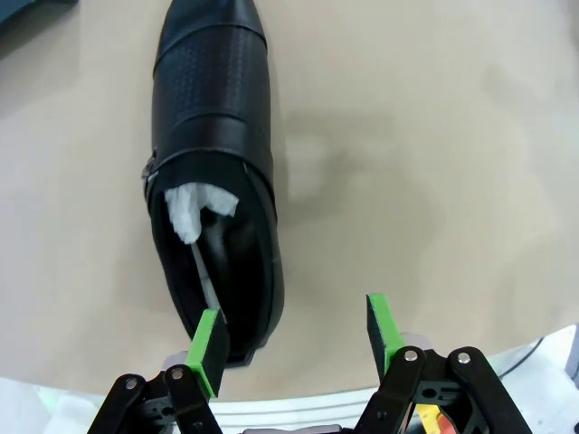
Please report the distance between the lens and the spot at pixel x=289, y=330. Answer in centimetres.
Roughly 27.8 cm.

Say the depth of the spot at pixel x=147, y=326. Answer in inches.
I'd say 11.0 in.

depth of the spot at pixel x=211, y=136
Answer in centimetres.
Estimated at 15.8 cm.

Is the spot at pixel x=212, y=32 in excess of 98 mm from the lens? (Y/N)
Y.

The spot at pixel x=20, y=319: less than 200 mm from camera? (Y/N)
N.

